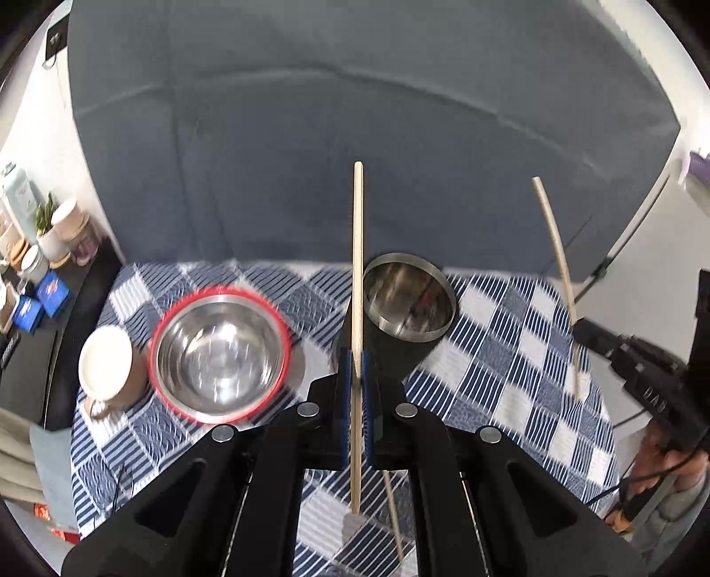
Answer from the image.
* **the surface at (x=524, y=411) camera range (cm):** 37
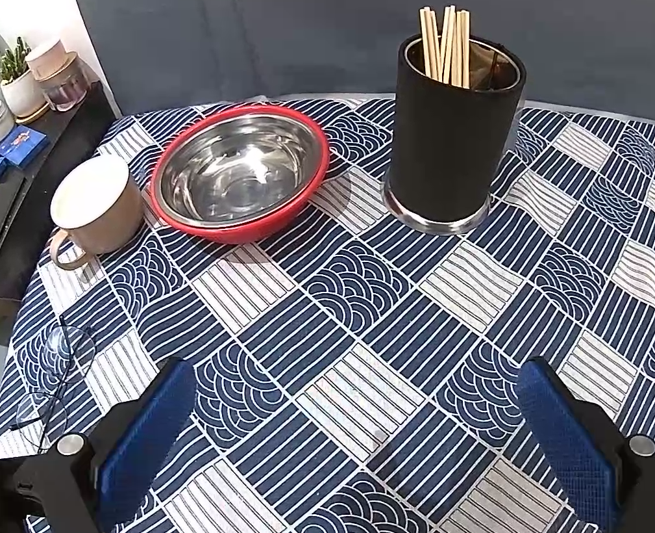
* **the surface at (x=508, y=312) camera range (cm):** 33
